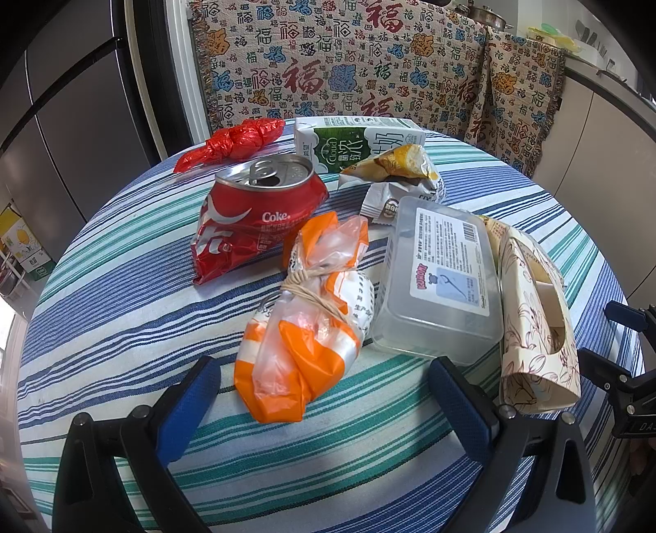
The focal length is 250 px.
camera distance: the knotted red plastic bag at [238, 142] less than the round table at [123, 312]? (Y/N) N
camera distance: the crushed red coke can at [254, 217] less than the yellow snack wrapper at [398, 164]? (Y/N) Y
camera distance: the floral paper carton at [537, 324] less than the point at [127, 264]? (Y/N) Y
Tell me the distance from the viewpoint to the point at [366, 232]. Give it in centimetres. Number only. 12.8
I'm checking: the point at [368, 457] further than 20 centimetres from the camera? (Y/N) N
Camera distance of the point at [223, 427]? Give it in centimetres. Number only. 9.5
